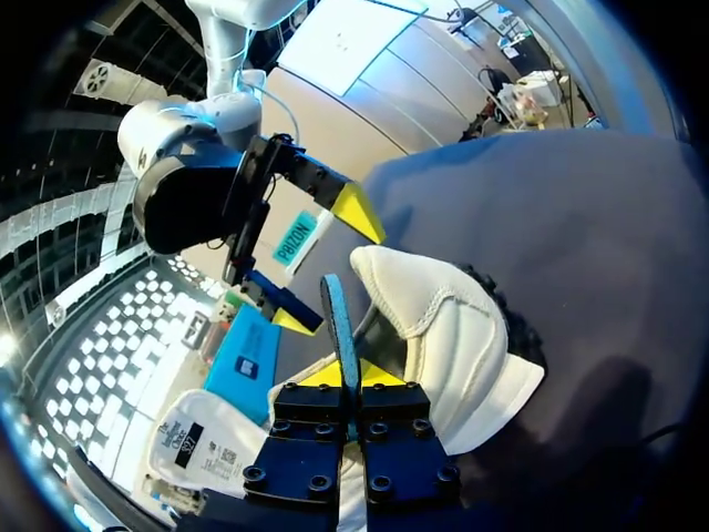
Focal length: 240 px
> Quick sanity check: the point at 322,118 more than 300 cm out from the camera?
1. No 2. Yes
1. No
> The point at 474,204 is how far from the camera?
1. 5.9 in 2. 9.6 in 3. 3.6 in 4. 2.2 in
2. 9.6 in
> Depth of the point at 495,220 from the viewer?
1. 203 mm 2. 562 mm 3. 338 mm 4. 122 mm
1. 203 mm
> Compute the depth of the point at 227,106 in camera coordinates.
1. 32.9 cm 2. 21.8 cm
2. 21.8 cm
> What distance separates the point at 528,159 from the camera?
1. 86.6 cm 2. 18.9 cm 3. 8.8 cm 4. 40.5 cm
2. 18.9 cm
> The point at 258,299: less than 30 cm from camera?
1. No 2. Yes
2. Yes
